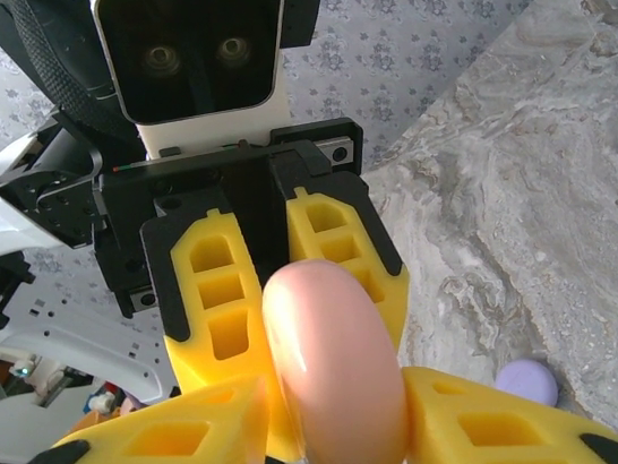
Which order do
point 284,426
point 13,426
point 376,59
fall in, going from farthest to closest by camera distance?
1. point 13,426
2. point 376,59
3. point 284,426

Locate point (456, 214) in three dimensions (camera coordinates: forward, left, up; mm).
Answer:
(533, -181, 21)

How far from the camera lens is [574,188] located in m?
0.430

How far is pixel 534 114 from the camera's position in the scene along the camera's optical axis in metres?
0.521

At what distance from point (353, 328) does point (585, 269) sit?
1.256ft

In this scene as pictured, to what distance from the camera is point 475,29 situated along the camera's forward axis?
2.294 ft

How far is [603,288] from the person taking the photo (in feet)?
1.183

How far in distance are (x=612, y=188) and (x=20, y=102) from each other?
0.748 metres

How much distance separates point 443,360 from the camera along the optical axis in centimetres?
44.1

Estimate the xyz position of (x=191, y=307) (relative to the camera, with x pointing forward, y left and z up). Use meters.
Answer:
(0.107, 0.028, -0.018)

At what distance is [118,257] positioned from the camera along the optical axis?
16.0 cm

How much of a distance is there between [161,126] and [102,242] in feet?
0.170

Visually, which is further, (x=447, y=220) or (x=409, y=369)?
(x=447, y=220)

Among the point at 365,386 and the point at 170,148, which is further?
the point at 170,148

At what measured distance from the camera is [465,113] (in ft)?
2.043

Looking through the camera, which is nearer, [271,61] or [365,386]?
[365,386]

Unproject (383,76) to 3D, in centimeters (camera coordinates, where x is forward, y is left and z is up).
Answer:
(71.1, -12.1, 25.4)

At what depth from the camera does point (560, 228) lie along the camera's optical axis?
41.8 centimetres

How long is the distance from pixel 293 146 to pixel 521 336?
1.114 feet

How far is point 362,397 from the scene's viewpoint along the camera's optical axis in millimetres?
76

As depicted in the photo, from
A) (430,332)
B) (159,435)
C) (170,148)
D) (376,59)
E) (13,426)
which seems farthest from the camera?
(13,426)

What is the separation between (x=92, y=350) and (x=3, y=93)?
1.318 feet

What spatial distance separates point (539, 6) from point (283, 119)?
25.94 inches
